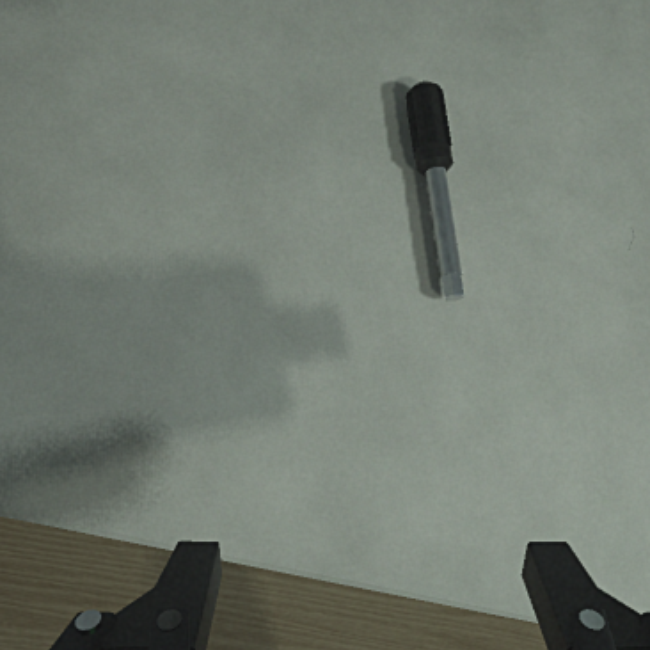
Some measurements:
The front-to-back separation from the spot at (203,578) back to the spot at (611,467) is 13.3cm.
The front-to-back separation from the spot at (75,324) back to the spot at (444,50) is 7.6cm.
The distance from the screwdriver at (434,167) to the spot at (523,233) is 5.4cm.
